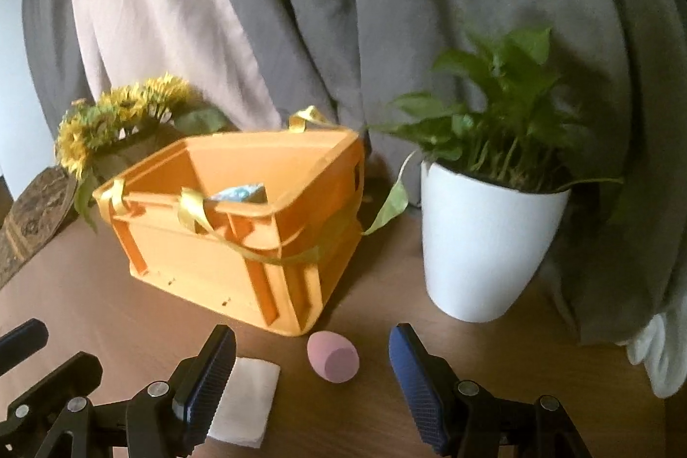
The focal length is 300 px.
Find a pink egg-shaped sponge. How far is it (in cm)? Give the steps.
Pixel: (333, 356)
Edges: (307, 357), (359, 357)
Apparent span = 359 - 307 = 52 px
True span ≈ 4.3 cm
Distance from the camera = focal length * true span / apparent span = 300 * 4.3 / 52 = 24.8 cm
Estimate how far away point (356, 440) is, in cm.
19.4
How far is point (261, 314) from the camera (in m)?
0.267
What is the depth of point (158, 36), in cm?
41.7
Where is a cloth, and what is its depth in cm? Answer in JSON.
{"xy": [247, 401], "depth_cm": 22.5}
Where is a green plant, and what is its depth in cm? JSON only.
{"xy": [514, 96], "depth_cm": 13.3}
